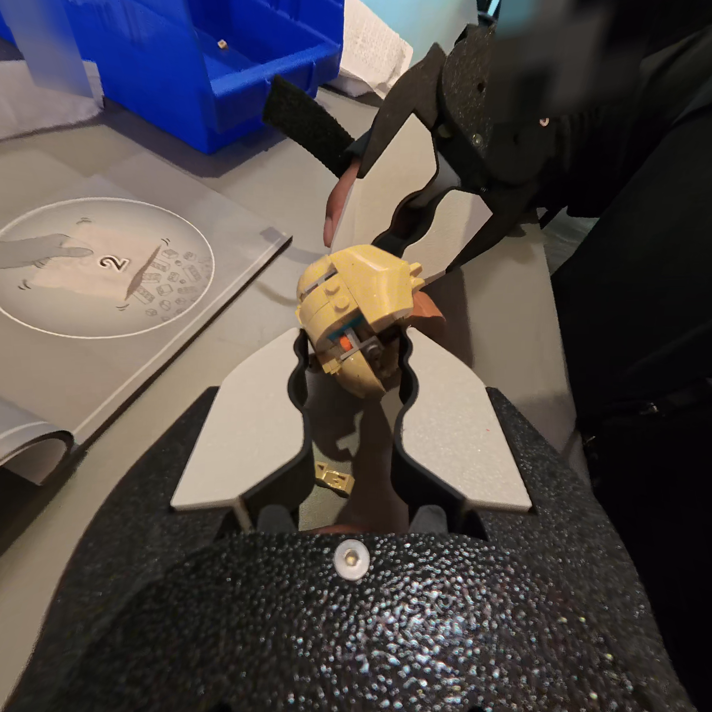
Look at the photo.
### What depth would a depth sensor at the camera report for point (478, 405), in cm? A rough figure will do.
9

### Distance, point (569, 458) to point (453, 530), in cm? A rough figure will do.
19

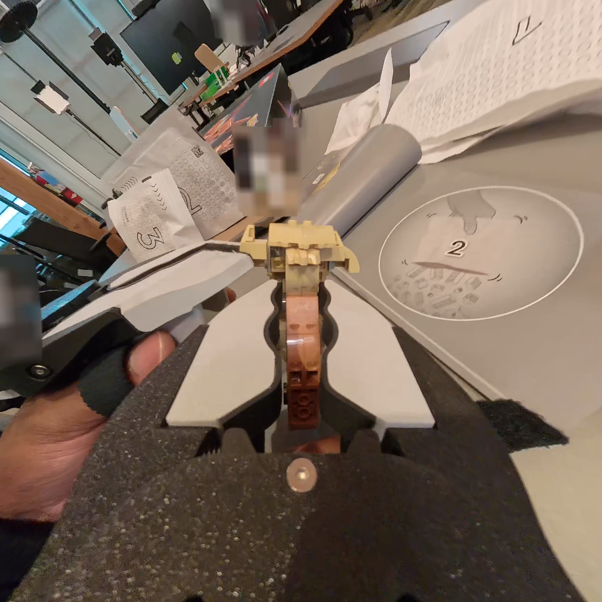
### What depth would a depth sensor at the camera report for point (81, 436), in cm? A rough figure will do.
12

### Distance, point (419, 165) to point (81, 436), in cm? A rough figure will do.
30

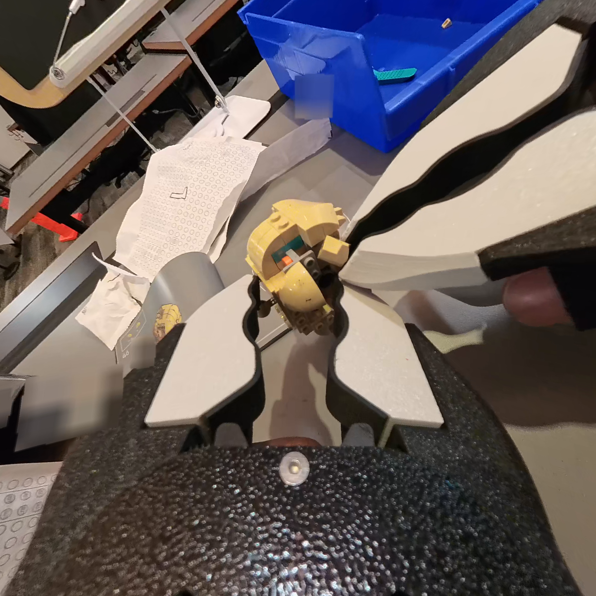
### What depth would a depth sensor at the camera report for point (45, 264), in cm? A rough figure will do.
268

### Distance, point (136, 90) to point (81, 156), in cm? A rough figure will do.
47

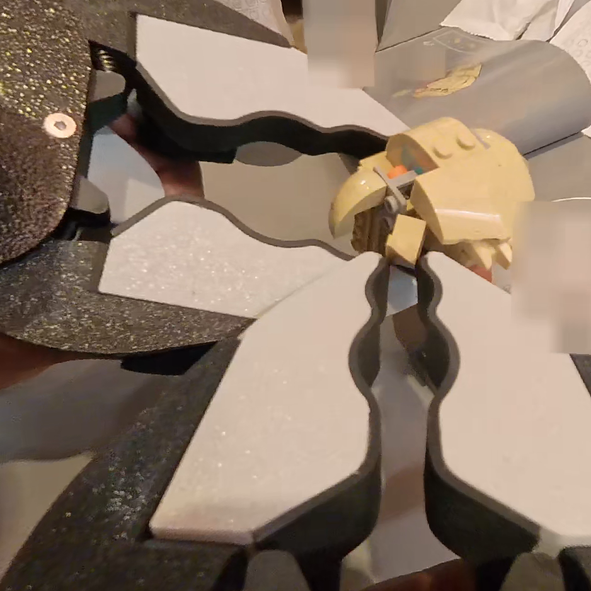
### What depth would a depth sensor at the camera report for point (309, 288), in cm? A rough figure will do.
11

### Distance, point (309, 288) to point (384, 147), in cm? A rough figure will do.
7

